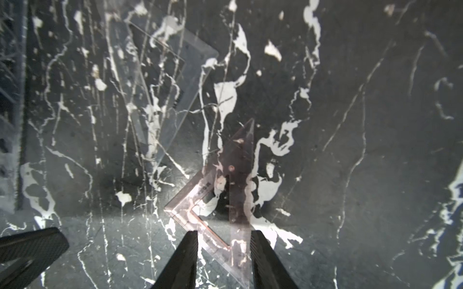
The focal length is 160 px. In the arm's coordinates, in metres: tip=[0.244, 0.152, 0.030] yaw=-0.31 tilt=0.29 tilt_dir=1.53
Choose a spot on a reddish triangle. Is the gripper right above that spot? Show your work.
Reddish triangle: at (238, 180)
Spot straight below the gripper: (234, 216)
Error right in the image ~ 0.002 m
Error up in the image ~ 0.026 m
Image right, in the arm's axes = (cos(yaw), sin(yaw)) = (cos(-0.31), sin(-0.31)) = (0.952, -0.305)
Image up, in the arm's axes = (-sin(yaw), cos(yaw)) = (0.305, 0.952)
Move = error right * image right + error up * image up = 0.002 * (0.952, -0.305) + 0.026 * (0.305, 0.952) = (0.010, 0.024) m
Goal = tip + move = (0.244, 0.152) + (0.010, 0.024) = (0.254, 0.176) m
Distance to move = sqrt(0.010**2 + 0.024**2) = 0.026 m
Lined up (within 0.02 m)? 0.026 >= 0.02, so no
